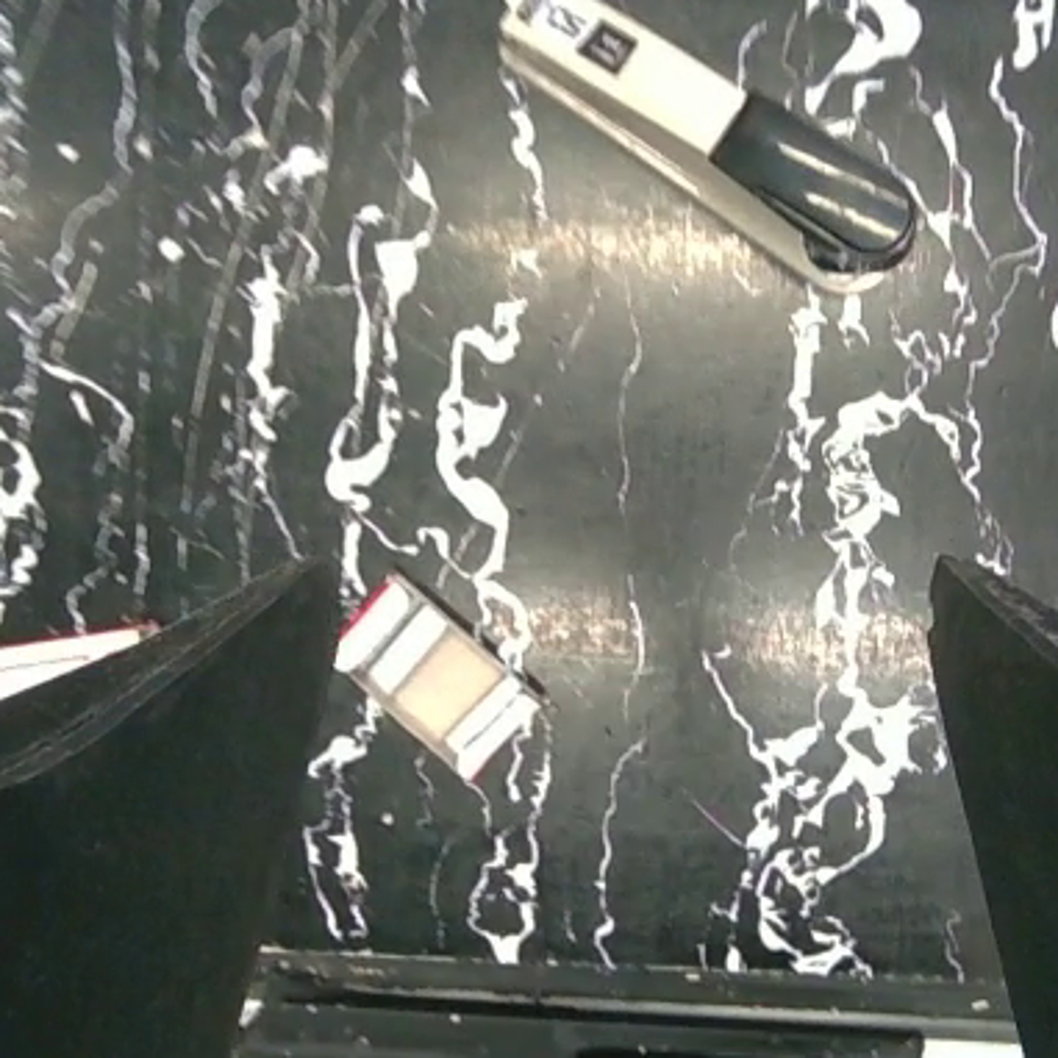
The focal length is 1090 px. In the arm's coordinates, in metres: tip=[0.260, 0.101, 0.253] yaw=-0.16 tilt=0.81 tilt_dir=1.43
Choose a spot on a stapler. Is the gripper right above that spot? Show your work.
Stapler: pixel (815, 201)
Spot straight below the gripper: (646, 463)
Error right in the picture ≈ 0.051 m
Error up in the picture ≈ 0.082 m
Picture right, in the arm's axes = (cos(yaw), sin(yaw)) = (cos(-0.16), sin(-0.16)) = (0.987, -0.159)
Picture up, in the arm's axes = (-sin(yaw), cos(yaw)) = (0.159, 0.987)
Move = error right × picture right + error up × picture up = 0.051 × (0.987, -0.159) + 0.082 × (0.159, 0.987) = (0.063, 0.073) m
Target = tip + move = (0.260, 0.101) + (0.063, 0.073) = (0.323, 0.174) m
Distance to move = √(0.063² + 0.073²) = 0.096 m
Lined up (within 0.02 m)? 0.096 ≥ 0.02, so no
